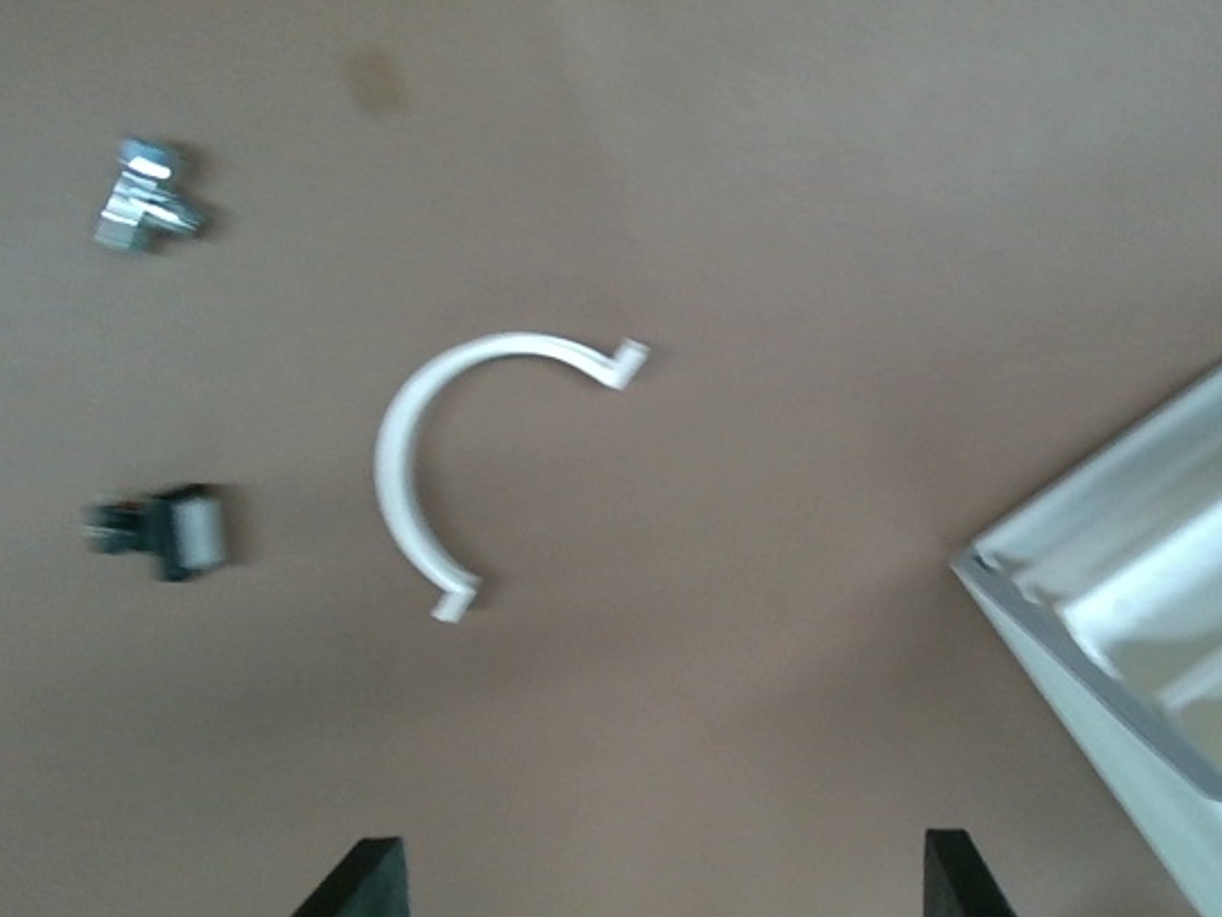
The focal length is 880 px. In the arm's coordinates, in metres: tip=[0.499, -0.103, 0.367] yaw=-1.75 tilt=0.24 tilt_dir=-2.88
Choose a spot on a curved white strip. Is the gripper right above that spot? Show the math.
Curved white strip: pixel (394, 470)
Where the gripper would land: (641, 439)
Error right in the image ≈ -0.142 m
Error up in the image ≈ -0.009 m
Image right, in the arm's axes = (cos(yaw), sin(yaw)) = (cos(-1.75), sin(-1.75)) = (-0.178, -0.984)
Image up, in the arm's axes = (-sin(yaw), cos(yaw)) = (0.984, -0.178)
Move = error right * image right + error up * image up = -0.142 * (-0.178, -0.984) + (-0.009) * (0.984, -0.178) = (0.016, 0.141) m
New position = tip + move = (0.499, -0.103) + (0.016, 0.141) = (0.515, 0.038) m
Distance to move = sqrt(0.016^2 + 0.141^2) = 0.142 m
Lined up (within 0.02 m)? 0.142 >= 0.02, so no
